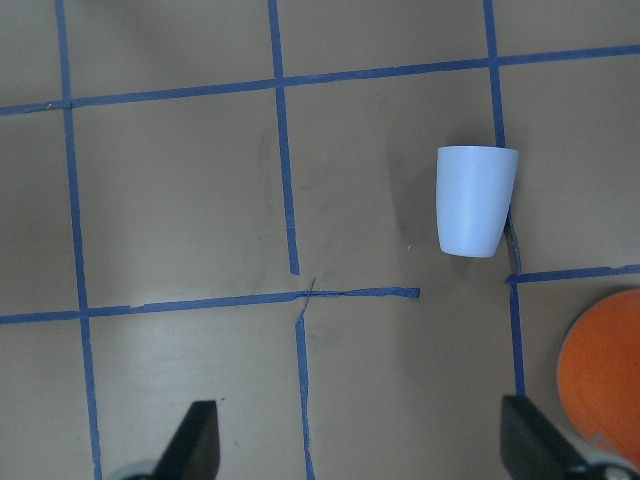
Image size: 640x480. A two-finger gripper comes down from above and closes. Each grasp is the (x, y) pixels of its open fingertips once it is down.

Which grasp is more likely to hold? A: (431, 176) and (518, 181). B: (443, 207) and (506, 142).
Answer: A

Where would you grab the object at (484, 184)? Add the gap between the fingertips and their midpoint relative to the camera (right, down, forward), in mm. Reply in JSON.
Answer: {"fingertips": [[427, 201], [516, 207]], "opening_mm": 90, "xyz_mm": [153, -38, 472]}

